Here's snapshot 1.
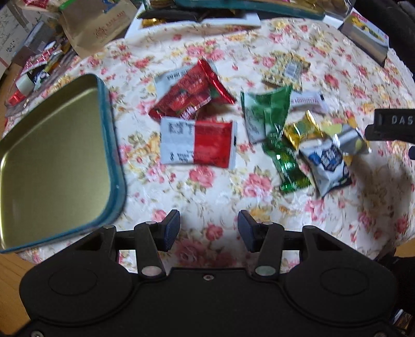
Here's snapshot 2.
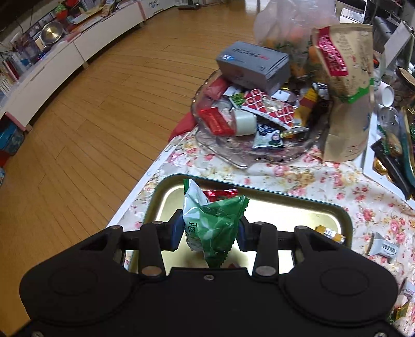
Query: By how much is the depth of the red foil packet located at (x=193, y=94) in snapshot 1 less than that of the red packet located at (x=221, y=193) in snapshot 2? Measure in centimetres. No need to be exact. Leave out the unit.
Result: 9
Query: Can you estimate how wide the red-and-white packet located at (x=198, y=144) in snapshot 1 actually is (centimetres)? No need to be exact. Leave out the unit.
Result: 4
